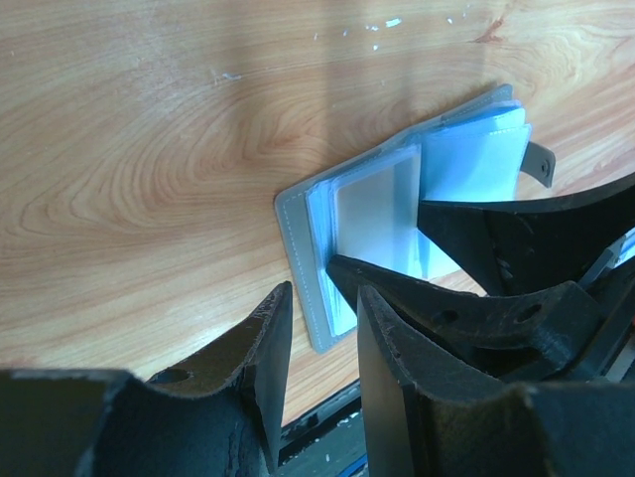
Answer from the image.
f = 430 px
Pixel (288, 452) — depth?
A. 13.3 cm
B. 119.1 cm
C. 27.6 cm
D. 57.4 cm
C.
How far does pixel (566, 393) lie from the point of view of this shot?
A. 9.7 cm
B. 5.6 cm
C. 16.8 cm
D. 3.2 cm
D.
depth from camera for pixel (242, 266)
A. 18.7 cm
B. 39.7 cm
A.
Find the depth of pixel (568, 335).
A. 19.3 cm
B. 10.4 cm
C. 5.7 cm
B.
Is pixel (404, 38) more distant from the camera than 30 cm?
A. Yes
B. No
B.
